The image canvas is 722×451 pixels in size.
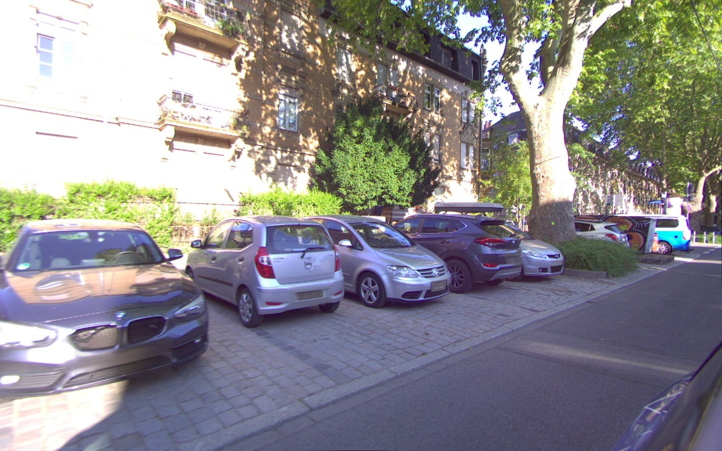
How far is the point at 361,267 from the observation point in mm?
6715

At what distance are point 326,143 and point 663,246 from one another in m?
18.5

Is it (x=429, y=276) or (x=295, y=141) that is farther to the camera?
(x=295, y=141)

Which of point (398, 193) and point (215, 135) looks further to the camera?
point (398, 193)

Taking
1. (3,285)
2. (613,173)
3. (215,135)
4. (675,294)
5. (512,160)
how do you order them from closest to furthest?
(3,285)
(675,294)
(215,135)
(512,160)
(613,173)

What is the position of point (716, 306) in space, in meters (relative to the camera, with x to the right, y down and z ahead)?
(6.59, 1.50, 6.82)

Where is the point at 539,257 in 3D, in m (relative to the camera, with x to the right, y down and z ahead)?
(4.55, 0.87, 9.29)

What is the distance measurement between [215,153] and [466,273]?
1267 centimetres

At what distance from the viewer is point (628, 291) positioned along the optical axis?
841 centimetres

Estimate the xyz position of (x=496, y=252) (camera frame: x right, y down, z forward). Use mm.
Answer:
(2833, 609, 7544)

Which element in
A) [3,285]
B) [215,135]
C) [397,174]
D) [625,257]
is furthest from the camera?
[397,174]

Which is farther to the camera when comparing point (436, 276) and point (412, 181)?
point (412, 181)

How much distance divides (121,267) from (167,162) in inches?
490

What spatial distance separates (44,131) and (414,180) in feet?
48.3

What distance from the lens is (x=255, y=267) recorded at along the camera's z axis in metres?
5.10

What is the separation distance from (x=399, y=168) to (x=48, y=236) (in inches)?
567

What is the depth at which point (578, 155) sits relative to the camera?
3781 centimetres

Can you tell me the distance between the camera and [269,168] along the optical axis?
18.2m

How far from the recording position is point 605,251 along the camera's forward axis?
1047 cm

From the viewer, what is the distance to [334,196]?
18521 millimetres

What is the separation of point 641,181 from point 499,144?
5484 centimetres

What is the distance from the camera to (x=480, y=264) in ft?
24.9

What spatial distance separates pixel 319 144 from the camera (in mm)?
20179
